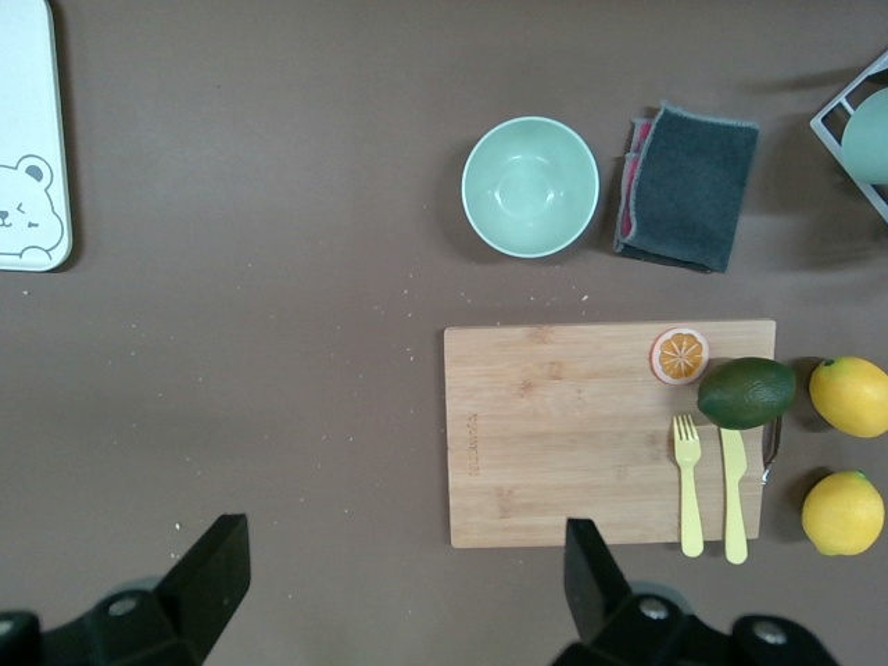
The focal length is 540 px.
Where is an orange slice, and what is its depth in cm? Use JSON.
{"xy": [680, 354], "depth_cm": 52.6}
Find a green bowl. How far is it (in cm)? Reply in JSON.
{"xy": [532, 172], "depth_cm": 49.7}
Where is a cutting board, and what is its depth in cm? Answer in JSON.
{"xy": [559, 410], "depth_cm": 54.3}
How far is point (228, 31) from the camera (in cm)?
49.8
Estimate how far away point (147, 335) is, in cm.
55.0
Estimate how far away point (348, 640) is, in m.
0.61
